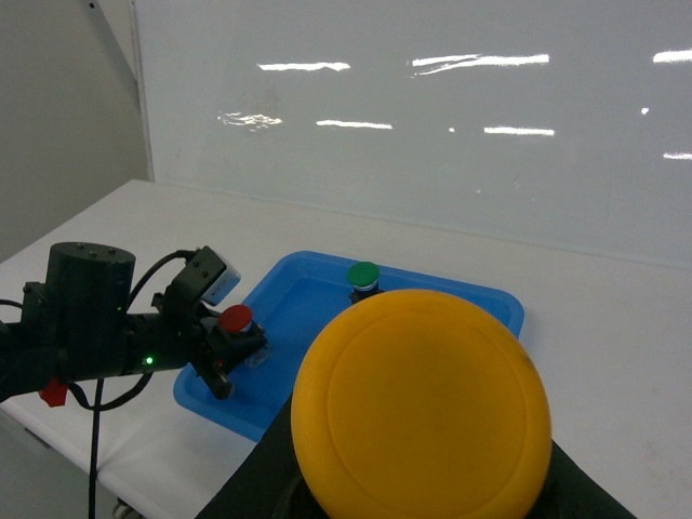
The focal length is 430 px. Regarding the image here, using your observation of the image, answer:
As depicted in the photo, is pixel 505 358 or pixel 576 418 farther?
pixel 576 418

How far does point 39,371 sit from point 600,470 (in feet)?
1.469

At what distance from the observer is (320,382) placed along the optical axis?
0.064 meters

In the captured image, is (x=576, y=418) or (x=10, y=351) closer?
(x=10, y=351)

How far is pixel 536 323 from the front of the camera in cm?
48.5

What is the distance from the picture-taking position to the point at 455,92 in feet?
1.935

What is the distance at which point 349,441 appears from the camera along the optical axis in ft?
0.200

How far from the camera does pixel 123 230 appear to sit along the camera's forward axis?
32.43 inches

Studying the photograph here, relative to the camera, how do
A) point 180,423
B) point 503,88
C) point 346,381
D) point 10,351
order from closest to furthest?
point 346,381
point 10,351
point 180,423
point 503,88

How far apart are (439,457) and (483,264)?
21.24 inches

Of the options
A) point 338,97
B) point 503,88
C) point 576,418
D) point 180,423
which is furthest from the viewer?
point 338,97

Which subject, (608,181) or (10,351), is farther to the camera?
(608,181)

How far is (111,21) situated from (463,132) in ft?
2.479

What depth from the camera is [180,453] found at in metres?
0.441

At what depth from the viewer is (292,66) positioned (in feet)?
2.318

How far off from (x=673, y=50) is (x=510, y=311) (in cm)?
33.6

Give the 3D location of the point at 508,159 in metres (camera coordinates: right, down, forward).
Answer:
(0.213, -0.151, 0.583)

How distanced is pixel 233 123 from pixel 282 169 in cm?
13.9

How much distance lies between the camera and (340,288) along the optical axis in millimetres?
586

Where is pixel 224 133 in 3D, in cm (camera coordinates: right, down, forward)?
(-25.1, -26.6, 83.1)

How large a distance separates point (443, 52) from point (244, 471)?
62.8 cm

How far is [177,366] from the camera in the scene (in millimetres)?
378

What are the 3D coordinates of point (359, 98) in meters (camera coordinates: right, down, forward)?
(0.010, -0.267, 0.665)
